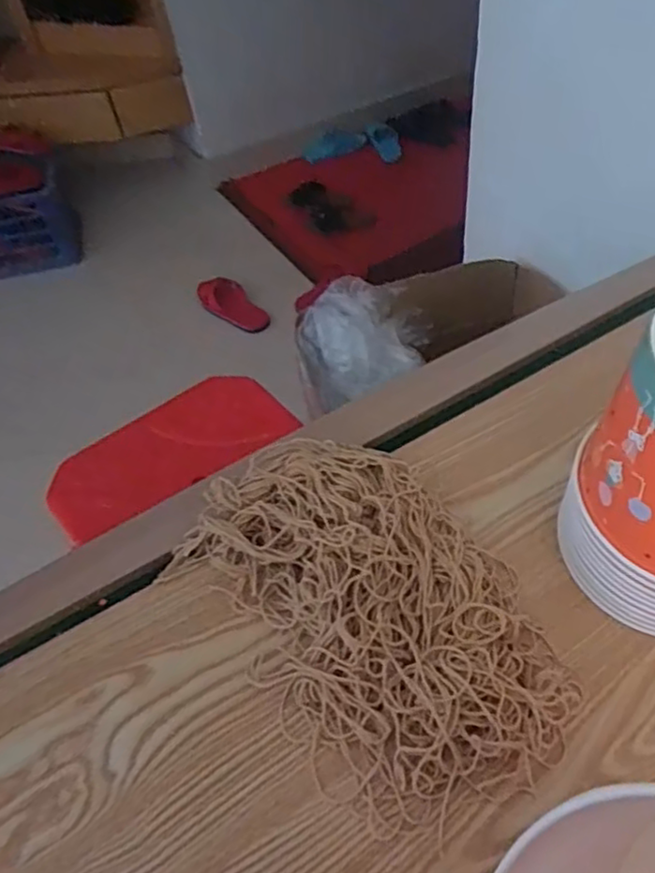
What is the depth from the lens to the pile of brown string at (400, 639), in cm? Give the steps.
Opposite edges: (255, 457), (491, 797)
True size parallel to the image plane ~ 28.8 cm
Size in pixels = sqrt((491 - 255)**2 + (797 - 457)**2) = 414 px
Focal length ~ 660 px
Depth = focal length * true size / size in pixels = 660 * 28.8 / 414 = 45.9 cm
